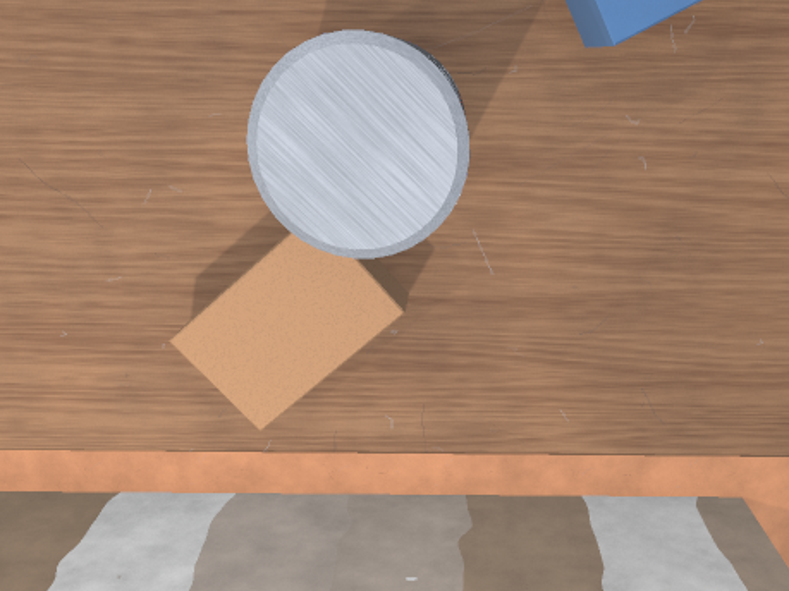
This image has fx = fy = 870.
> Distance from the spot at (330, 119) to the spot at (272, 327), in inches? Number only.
5.0
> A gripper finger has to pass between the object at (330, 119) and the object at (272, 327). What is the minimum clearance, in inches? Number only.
0.2
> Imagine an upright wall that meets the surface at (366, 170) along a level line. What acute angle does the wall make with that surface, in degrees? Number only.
90
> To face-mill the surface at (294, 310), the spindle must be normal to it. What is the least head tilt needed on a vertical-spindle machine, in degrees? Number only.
0
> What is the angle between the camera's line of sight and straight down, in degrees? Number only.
15
